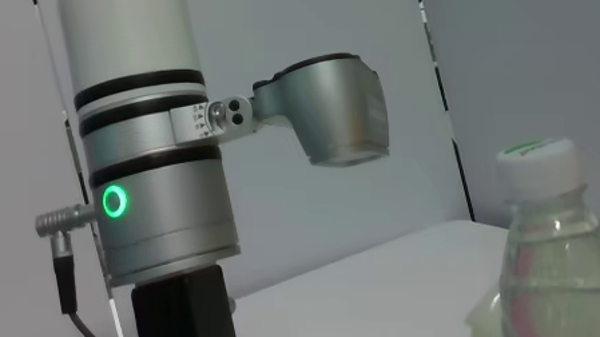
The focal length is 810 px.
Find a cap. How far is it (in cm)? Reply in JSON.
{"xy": [537, 170], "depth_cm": 31.7}
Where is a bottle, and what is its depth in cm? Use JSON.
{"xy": [576, 310], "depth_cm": 31.7}
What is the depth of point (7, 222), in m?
0.764
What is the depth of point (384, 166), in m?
0.903
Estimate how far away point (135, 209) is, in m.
0.342
